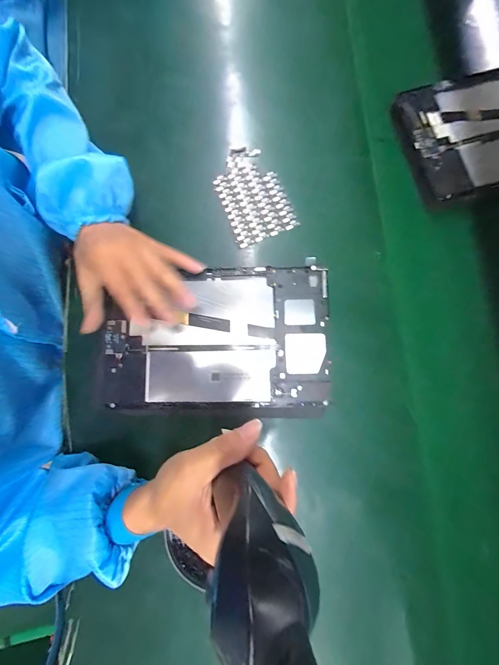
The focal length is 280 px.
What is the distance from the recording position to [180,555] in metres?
0.28

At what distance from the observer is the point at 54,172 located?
0.850 ft

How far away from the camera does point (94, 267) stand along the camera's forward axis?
0.858 feet

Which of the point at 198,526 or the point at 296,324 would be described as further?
the point at 296,324

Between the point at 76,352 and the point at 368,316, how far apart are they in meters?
0.34

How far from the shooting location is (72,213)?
0.913 ft

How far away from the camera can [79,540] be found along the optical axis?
0.20 m

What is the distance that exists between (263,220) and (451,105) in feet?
0.86

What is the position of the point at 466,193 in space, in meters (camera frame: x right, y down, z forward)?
(0.245, -0.157, 0.318)

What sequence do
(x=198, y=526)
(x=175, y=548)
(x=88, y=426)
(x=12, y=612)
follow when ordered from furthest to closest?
(x=12, y=612)
(x=88, y=426)
(x=175, y=548)
(x=198, y=526)

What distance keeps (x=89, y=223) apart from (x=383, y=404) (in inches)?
14.55

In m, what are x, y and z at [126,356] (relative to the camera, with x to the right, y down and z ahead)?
(-0.129, 0.025, 0.291)

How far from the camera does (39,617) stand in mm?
389

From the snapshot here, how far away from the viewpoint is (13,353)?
245 mm

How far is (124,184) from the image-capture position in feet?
0.96

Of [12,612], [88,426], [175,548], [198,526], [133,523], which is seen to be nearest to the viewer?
[198,526]

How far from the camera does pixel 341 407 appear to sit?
318 millimetres

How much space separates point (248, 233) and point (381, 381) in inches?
9.13

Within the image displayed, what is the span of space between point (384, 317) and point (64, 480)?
1.137 feet

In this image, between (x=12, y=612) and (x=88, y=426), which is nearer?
(x=88, y=426)

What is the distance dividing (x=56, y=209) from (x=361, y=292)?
338mm

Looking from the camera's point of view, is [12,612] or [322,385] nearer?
[322,385]

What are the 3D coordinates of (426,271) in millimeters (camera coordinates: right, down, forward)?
(202, -70, 321)
